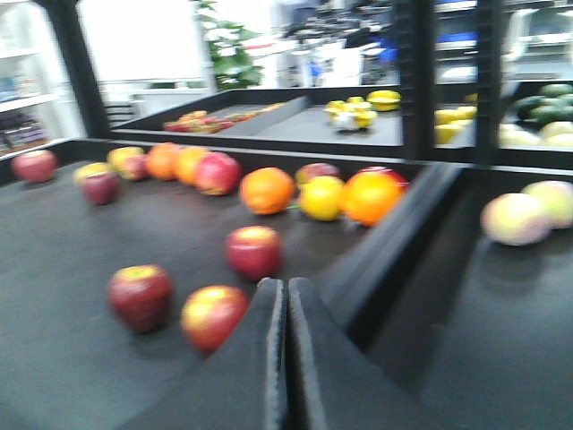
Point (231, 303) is 8 cm above the shelf.
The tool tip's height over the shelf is 28 cm.
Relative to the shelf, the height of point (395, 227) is 7 cm.
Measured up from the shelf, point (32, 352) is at 0 cm.
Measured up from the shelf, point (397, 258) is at 6 cm.
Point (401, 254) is 6 cm above the shelf.
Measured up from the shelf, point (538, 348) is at 0 cm.
